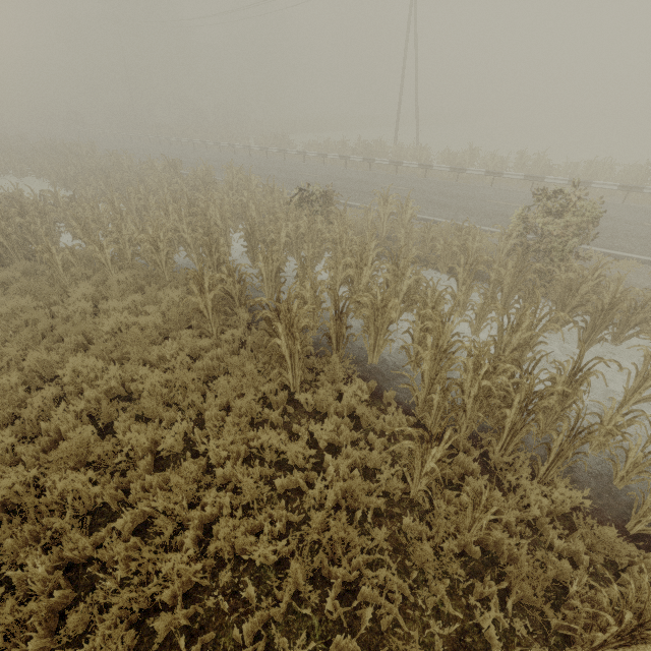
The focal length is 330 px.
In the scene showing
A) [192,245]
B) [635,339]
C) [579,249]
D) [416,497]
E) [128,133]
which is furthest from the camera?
[128,133]

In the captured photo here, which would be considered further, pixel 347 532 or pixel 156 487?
pixel 156 487

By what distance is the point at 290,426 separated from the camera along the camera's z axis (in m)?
5.71

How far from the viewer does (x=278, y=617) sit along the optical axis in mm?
3529

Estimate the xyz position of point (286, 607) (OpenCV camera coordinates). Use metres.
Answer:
(-0.43, 3.11, 3.58)

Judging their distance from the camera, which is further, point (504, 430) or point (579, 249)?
point (579, 249)

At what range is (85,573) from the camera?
3982 mm

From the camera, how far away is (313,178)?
19891 mm

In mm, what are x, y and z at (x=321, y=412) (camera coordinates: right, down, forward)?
(-65, 1592, 5957)

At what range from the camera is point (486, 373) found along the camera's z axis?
4.93 m

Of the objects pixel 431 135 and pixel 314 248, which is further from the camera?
pixel 431 135

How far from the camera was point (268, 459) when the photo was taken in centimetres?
519

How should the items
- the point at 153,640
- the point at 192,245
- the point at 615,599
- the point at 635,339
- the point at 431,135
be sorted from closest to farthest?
the point at 615,599, the point at 153,640, the point at 635,339, the point at 192,245, the point at 431,135

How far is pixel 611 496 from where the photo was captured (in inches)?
186

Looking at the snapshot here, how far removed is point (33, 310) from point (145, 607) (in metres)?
7.12

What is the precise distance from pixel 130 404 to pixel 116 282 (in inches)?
183

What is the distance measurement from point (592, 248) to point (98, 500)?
14815 mm

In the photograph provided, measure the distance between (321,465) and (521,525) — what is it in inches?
111

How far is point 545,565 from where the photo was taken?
3.96 meters
